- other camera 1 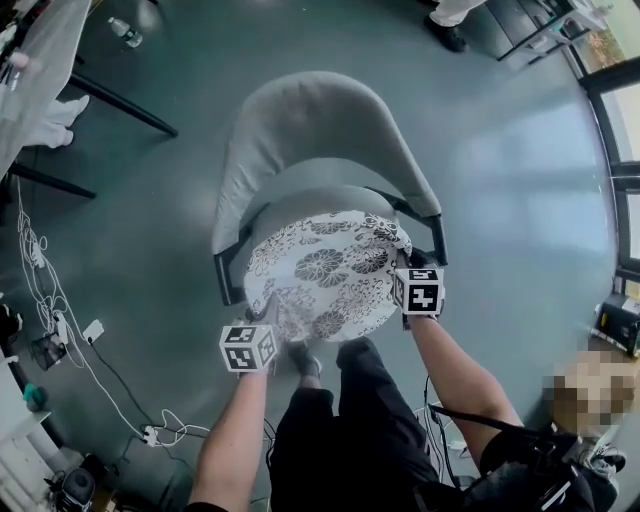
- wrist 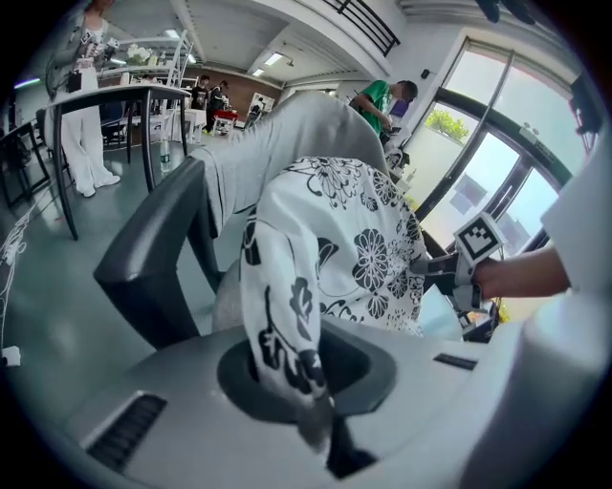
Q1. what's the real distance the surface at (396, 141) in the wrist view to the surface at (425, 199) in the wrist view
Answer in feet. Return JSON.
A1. {"result_ft": 3.4}

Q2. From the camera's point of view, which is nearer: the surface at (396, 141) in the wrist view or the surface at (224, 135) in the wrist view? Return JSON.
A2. {"result": "surface at (396, 141) in the wrist view"}

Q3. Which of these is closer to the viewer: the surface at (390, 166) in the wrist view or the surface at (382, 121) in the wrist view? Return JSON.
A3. {"result": "surface at (382, 121) in the wrist view"}

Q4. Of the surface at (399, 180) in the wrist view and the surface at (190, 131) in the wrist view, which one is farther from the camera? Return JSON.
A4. {"result": "surface at (190, 131) in the wrist view"}

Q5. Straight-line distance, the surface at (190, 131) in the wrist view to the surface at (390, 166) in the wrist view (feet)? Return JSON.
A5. {"result_ft": 11.5}

